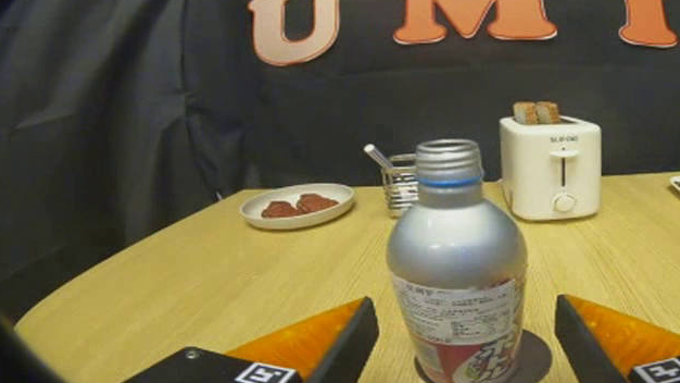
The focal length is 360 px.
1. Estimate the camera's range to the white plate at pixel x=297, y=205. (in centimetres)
64.9 centimetres.
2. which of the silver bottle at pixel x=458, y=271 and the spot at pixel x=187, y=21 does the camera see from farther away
The spot at pixel x=187, y=21.
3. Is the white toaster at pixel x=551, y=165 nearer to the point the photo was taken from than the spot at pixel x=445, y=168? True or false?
False.
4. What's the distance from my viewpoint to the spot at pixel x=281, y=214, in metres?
0.597 metres.
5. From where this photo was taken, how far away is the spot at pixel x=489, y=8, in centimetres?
59.8 centimetres.
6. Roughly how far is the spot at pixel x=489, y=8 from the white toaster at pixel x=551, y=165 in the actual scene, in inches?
17.8 inches.
